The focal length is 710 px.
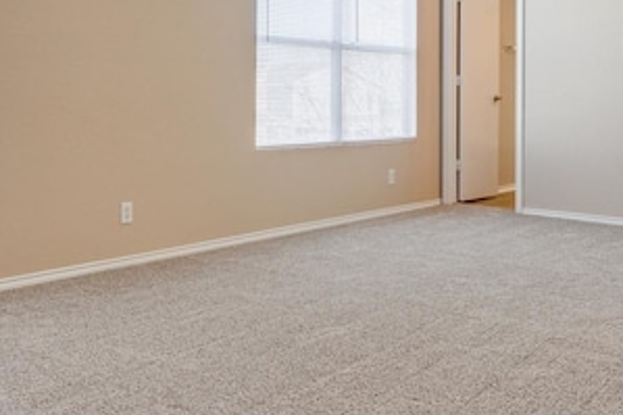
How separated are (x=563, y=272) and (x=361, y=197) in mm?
2018

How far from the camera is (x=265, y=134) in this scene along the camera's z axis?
196 inches

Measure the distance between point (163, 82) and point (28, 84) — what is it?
0.86 m

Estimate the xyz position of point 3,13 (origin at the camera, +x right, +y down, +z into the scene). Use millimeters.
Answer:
(-1558, -977, 3486)

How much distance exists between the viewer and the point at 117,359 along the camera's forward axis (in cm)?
273

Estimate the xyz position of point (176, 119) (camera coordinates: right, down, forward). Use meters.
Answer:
(-0.84, -0.54, 4.36)

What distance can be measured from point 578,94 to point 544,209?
0.98 meters

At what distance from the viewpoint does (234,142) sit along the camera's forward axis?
472 centimetres

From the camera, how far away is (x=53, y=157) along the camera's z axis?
12.4 ft

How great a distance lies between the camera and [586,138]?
564cm

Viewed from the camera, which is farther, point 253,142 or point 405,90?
point 405,90

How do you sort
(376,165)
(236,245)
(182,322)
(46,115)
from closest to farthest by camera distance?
(182,322)
(46,115)
(236,245)
(376,165)

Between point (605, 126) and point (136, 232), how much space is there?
3622 millimetres

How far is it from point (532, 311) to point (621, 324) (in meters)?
0.37

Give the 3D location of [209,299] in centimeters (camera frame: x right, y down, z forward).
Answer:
(-49, 43, 351)

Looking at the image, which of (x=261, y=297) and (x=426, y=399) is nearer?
(x=426, y=399)

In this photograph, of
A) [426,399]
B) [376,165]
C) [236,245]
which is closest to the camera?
[426,399]

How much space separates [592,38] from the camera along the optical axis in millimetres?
5503

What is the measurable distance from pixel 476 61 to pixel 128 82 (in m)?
3.72

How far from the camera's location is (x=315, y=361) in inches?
107

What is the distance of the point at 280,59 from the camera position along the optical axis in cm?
501

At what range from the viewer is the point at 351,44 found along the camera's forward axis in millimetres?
5552

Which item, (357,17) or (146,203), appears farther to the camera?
(357,17)
